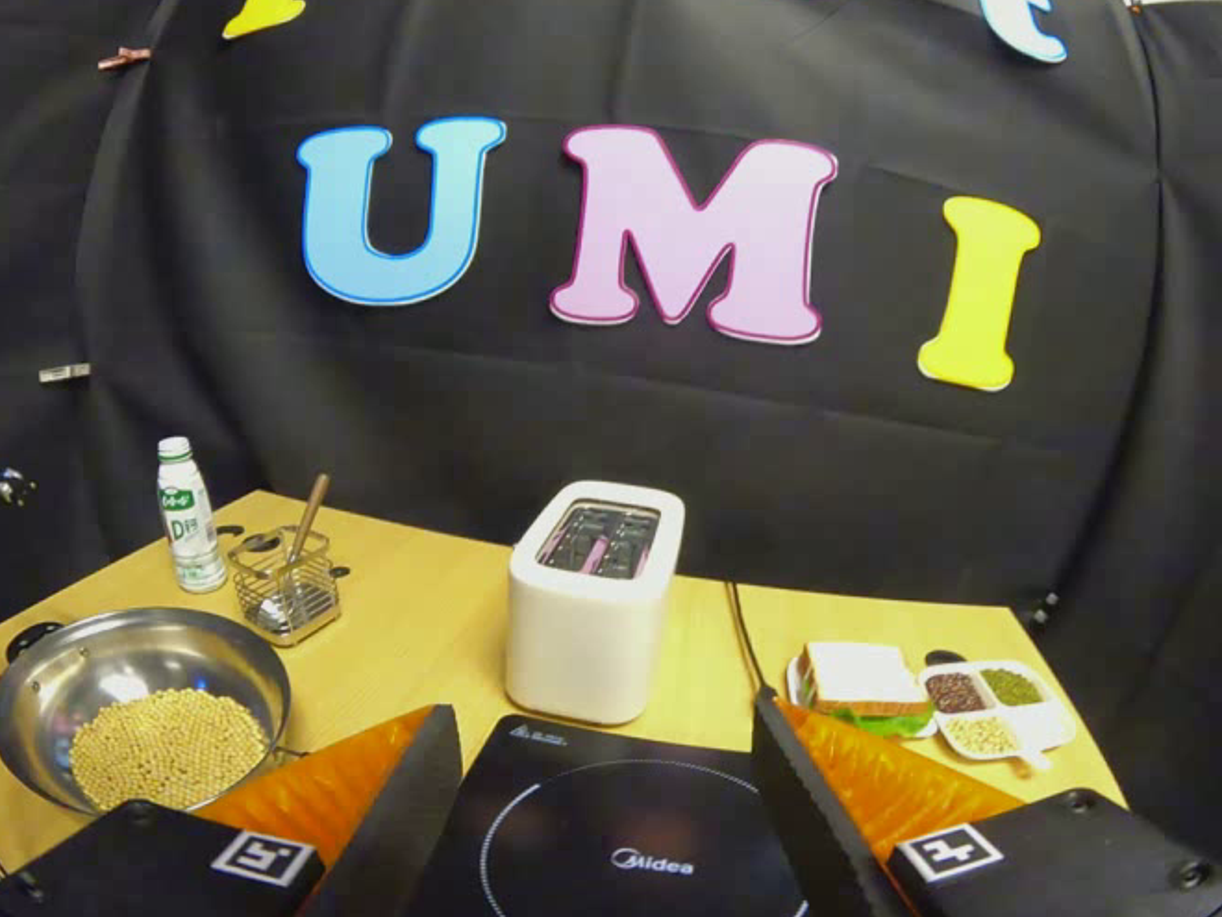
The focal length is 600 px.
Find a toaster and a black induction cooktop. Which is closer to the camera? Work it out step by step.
Toaster: pixel (597, 602), depth ≈ 42.5 cm
Black induction cooktop: pixel (602, 879), depth ≈ 27.0 cm
Compare the depths: 27.0 < 42.5
Closer: black induction cooktop
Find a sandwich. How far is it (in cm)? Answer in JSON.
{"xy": [898, 684], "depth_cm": 45.9}
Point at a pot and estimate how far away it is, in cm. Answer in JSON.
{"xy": [137, 680], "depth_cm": 36.5}
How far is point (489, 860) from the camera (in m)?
0.278
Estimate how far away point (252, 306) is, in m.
0.801
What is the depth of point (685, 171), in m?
0.719
